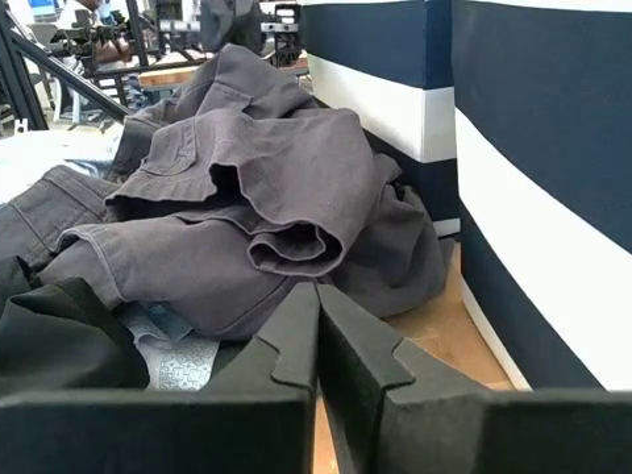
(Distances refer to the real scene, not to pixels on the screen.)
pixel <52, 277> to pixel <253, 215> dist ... 0.13 m.
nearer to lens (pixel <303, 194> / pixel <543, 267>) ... Pixel <543, 267>.
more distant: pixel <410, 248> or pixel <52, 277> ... Pixel <410, 248>.
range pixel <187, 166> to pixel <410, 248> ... 0.17 m.
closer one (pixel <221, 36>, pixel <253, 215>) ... Pixel <253, 215>.
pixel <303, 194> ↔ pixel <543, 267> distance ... 0.14 m.
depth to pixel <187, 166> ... 0.31 m.
